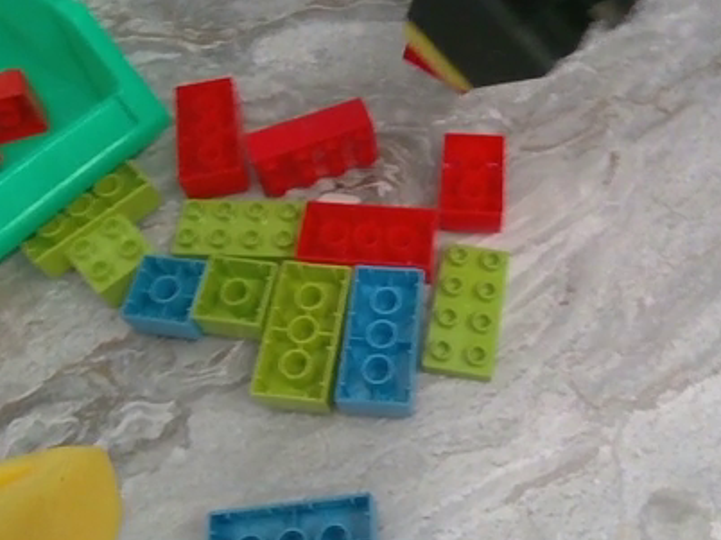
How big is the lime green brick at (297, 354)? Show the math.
Physical size ≈ 6.6 cm
Endpoints: (289, 407), (312, 264)
Size in the image = √((312 - 289)² + (407 - 264)²) = 145 px
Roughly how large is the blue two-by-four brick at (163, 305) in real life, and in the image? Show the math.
Physical size ≈ 3.6 cm
Endpoints: (161, 334), (168, 257)
Size in the image = √((168 - 161)² + (334 - 257)²) = 77 px
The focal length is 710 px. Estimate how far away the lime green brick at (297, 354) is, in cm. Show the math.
Distance = focal length × physical size / size in the image = 710 × 6.6 / 145 = 32.3 cm
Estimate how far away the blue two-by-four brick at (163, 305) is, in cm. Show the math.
Distance = focal length × physical size / size in the image = 710 × 3.6 / 77 = 33.2 cm
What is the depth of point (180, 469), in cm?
30.1
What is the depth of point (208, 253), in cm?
34.3
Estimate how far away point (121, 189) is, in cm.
34.9
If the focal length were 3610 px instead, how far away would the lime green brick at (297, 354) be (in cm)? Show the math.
Distance = focal length × physical size / size in the image = 3610 × 6.6 / 145 = 164.3 cm
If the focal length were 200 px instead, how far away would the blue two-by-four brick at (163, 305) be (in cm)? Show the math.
Distance = focal length × physical size / size in the image = 200 × 3.6 / 77 = 9.4 cm
